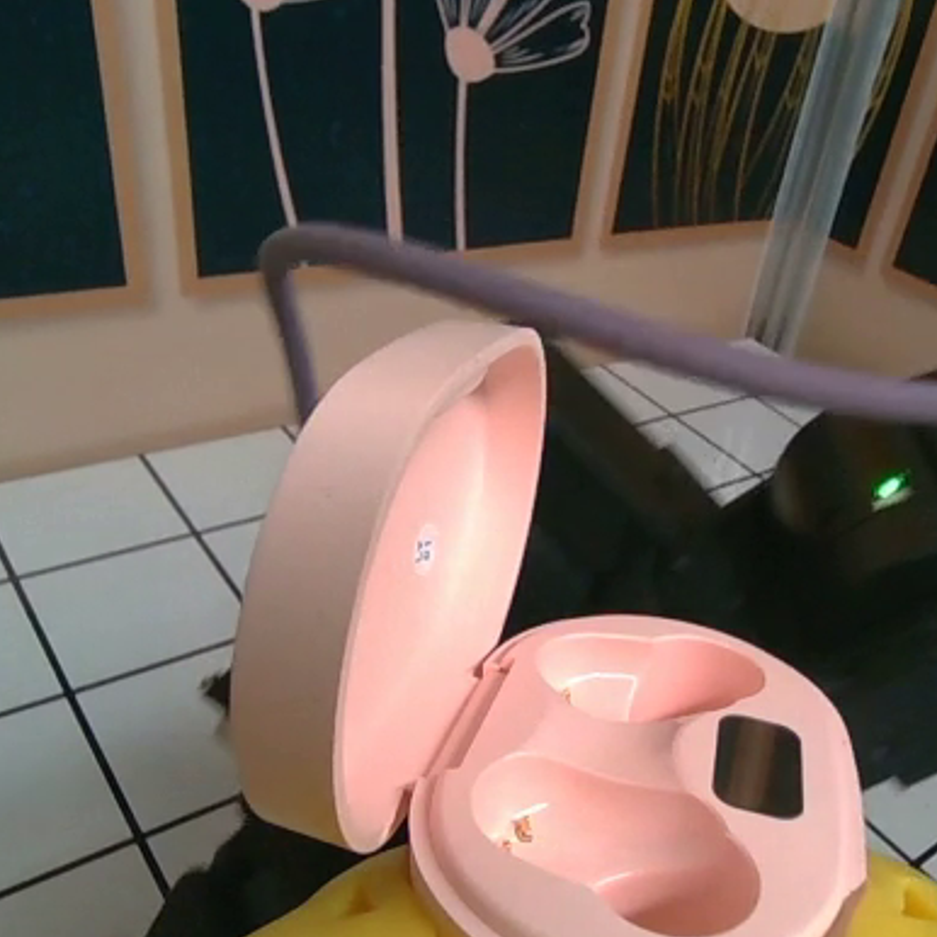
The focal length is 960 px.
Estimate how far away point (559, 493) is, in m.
0.191
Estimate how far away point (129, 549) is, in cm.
55.9
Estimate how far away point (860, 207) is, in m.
0.904
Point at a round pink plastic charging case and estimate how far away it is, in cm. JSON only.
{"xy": [472, 734], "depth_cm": 9.2}
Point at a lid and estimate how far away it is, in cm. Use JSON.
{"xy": [338, 637], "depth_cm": 6.6}
